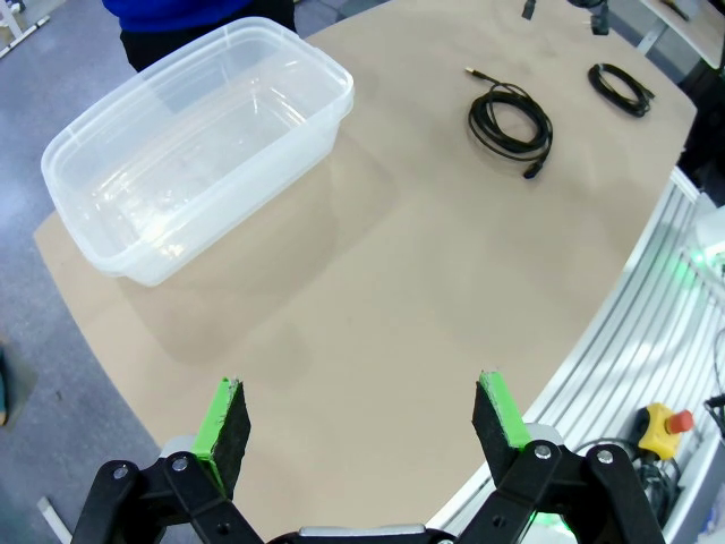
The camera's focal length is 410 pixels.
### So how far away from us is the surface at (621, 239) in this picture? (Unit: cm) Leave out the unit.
51.7

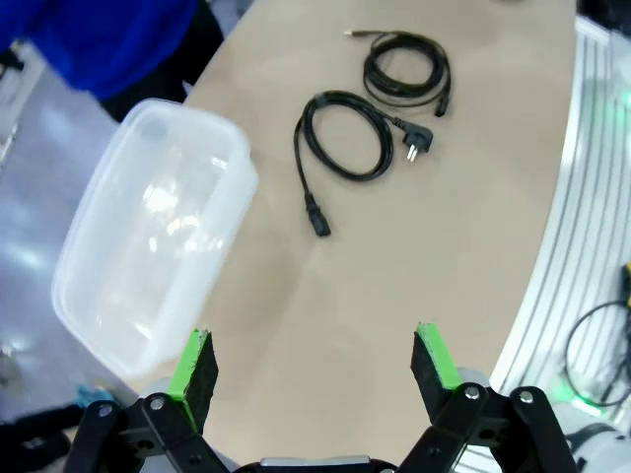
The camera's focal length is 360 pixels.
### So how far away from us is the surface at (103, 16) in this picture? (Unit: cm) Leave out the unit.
51.1

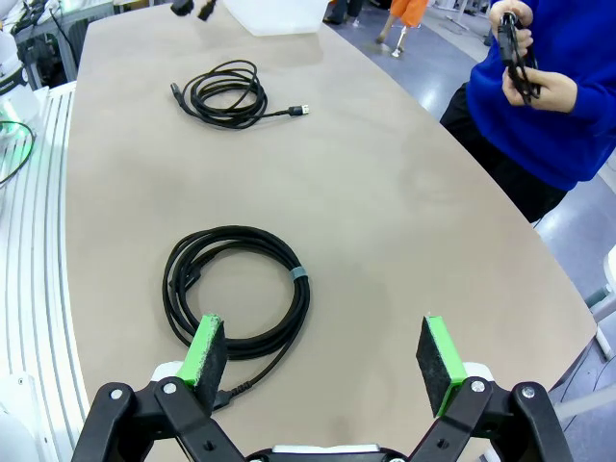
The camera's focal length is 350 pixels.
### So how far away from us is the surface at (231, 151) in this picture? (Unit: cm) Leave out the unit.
45.1

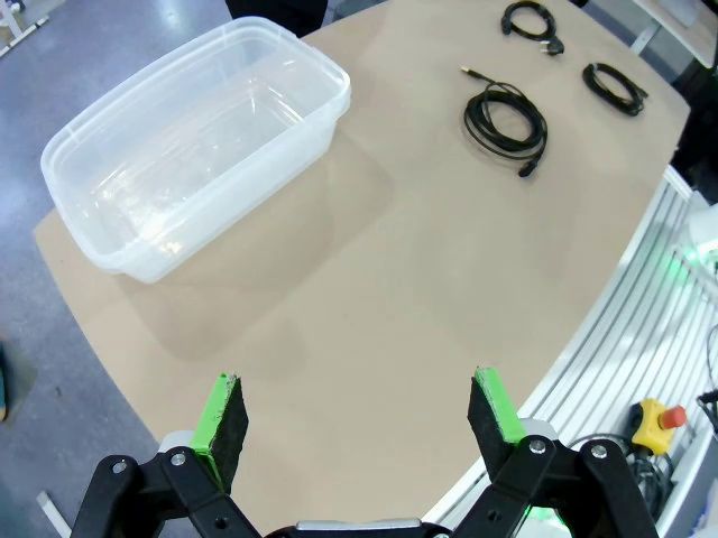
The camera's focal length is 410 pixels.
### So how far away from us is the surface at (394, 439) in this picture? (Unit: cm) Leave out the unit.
40.0

